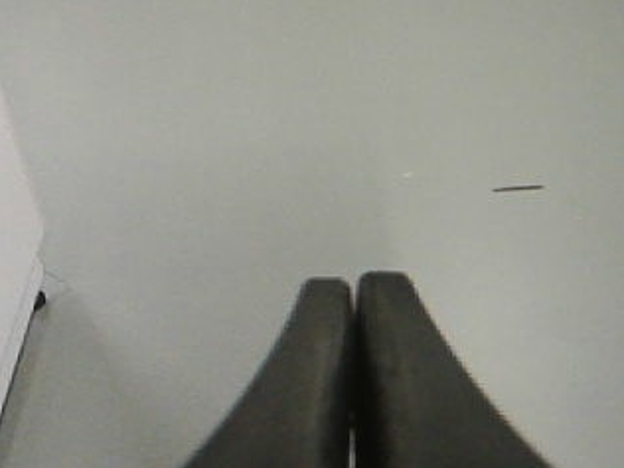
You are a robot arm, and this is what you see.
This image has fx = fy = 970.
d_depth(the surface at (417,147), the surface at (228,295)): 0.26 meters
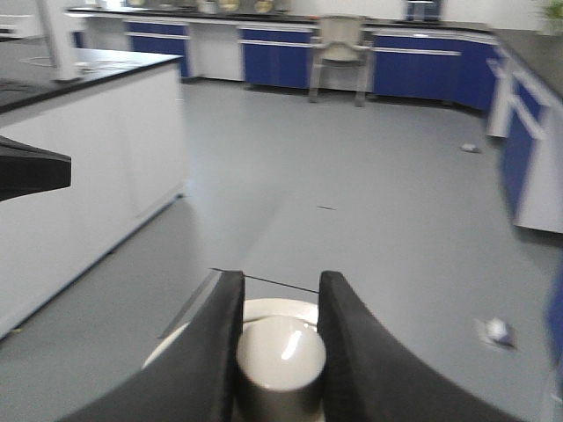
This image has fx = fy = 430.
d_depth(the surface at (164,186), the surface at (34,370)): 0.89 meters
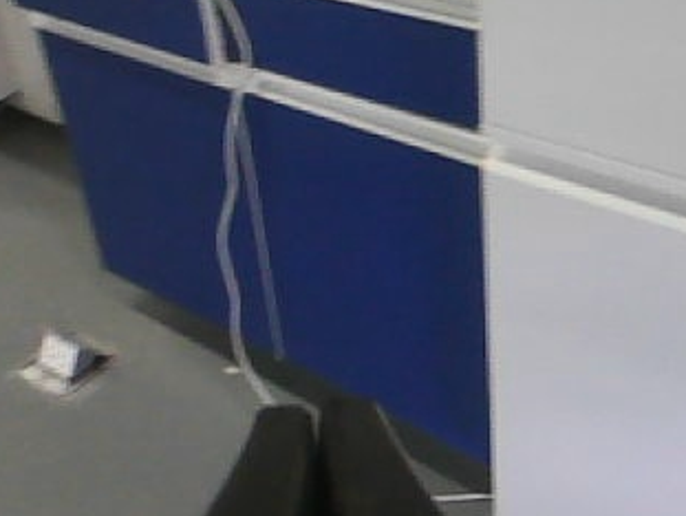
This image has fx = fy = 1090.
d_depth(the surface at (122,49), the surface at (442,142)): 0.26 meters
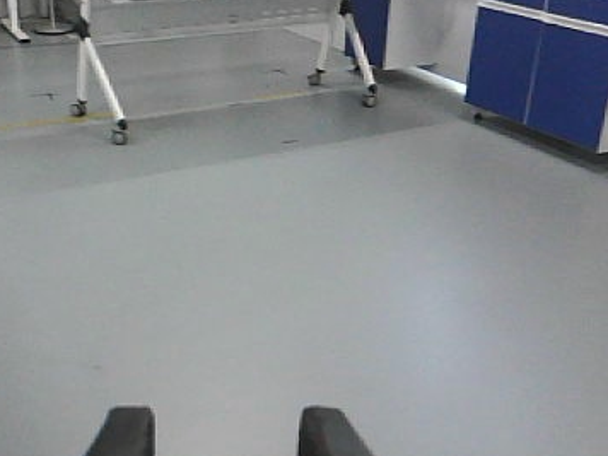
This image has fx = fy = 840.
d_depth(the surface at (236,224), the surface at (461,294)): 0.39 meters
